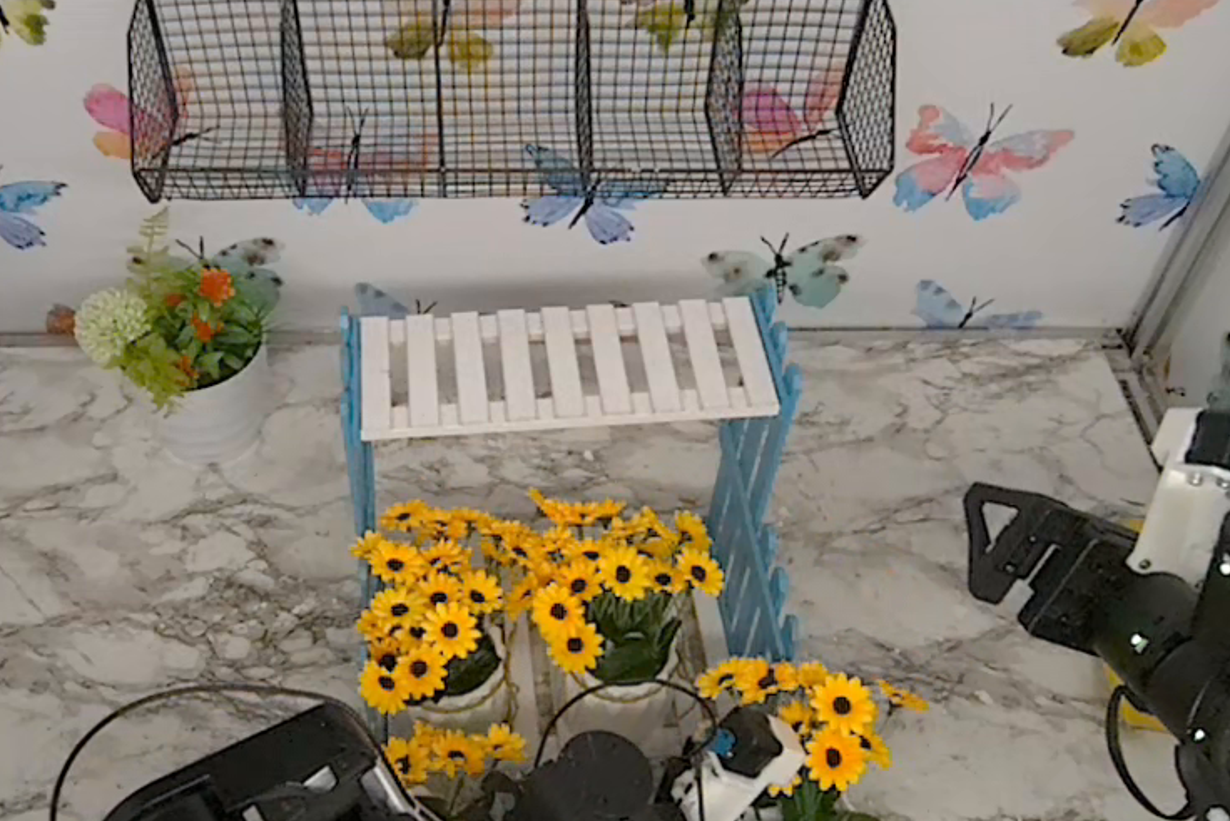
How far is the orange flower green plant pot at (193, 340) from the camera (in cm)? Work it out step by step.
Endpoints: (143, 391), (243, 290)
True size ≈ 11.4 cm
Apparent size = sqrt((243 - 143)^2 + (391 - 290)^2) = 142 px
Focal length ≈ 1260 px
Depth = focal length * true size / apparent size = 1260 * 11.4 / 142 = 101.2 cm
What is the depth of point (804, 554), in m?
1.08
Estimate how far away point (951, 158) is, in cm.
112.4
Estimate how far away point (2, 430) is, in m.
1.17
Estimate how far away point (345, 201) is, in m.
1.15
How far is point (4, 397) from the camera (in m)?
1.19
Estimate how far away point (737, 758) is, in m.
0.75
